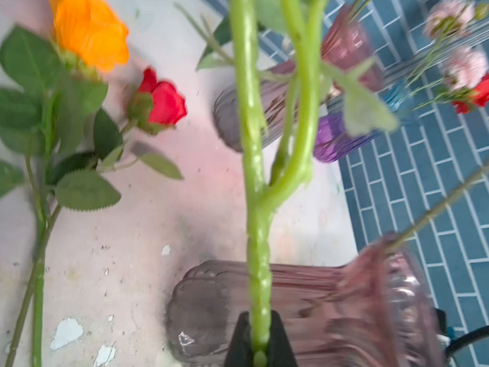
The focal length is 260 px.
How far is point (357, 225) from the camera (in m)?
0.759
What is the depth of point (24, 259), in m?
0.197
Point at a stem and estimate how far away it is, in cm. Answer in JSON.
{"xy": [52, 219], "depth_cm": 21.6}
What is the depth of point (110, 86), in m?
0.289
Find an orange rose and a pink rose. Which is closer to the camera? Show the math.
Orange rose: at (91, 32), depth ≈ 23.1 cm
Pink rose: at (456, 9), depth ≈ 49.6 cm
Compare the depths: 23.1 < 49.6
Closer: orange rose
